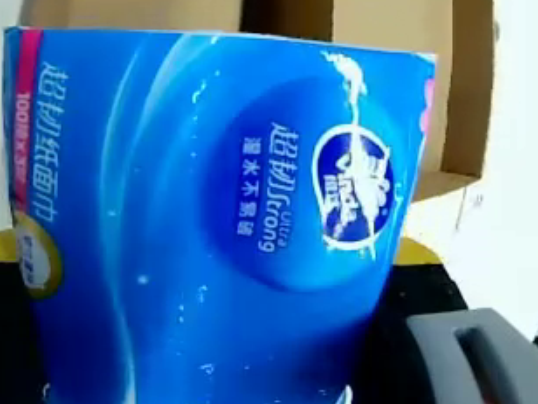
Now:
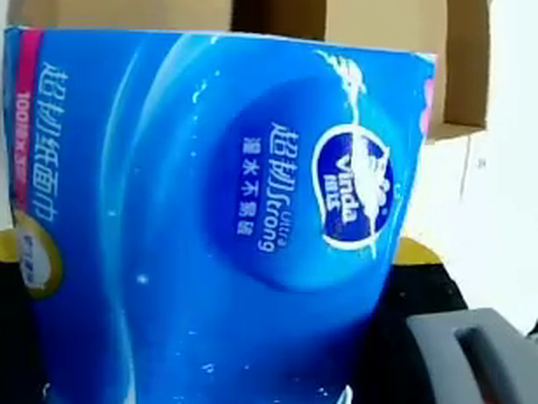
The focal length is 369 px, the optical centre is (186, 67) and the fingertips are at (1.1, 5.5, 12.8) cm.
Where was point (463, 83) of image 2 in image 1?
[464, 130]
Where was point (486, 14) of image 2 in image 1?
[491, 58]
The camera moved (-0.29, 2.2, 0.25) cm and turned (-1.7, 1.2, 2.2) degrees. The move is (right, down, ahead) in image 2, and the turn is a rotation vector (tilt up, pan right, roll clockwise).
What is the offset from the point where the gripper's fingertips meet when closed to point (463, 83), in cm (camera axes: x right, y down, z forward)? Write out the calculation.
Same point in image 1: (464, 130)
Lens distortion: too large to triangulate
Estimated depth ≈ 23.0 cm
Right of the camera ≈ 21.9 cm
Down from the camera ≈ 1.3 cm
From the fingertips = (right, down, depth) - fingertips = (21.9, 1.3, 23.0) - (1.1, 5.5, 12.8) = (20.8, -4.2, 10.2) cm
If I closed now, would that point be between the fingertips? no
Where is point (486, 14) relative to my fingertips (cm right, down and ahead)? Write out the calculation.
Same point in image 1: (491, 58)
Lens distortion: too large to triangulate
Estimated depth ≈ 21.4 cm
Right of the camera ≈ 23.4 cm
Down from the camera ≈ -4.1 cm
From the fingertips = (right, down, depth) - fingertips = (23.4, -4.1, 21.4) - (1.1, 5.5, 12.8) = (22.3, -9.6, 8.6) cm
If I closed now, would that point be between the fingertips? no
